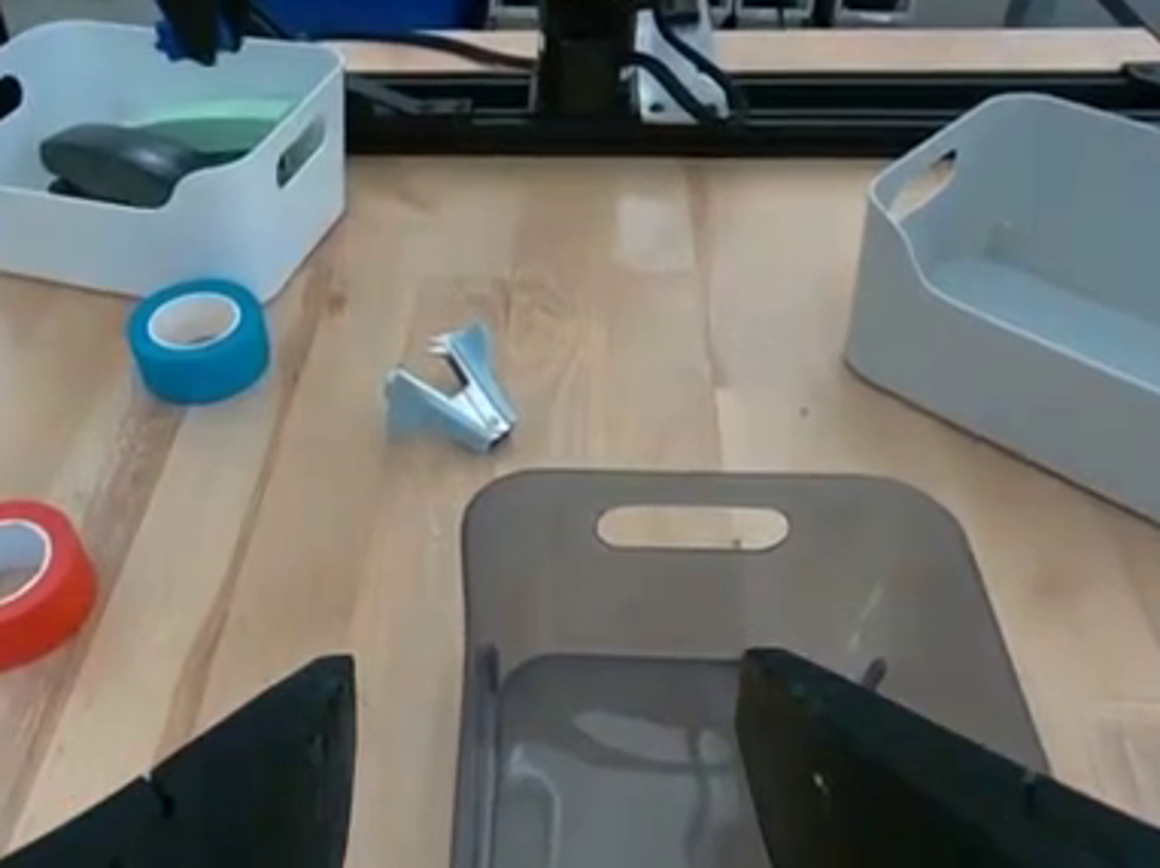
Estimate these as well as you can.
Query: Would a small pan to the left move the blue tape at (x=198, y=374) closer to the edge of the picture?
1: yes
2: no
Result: 2
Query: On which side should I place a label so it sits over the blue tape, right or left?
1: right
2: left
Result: 2
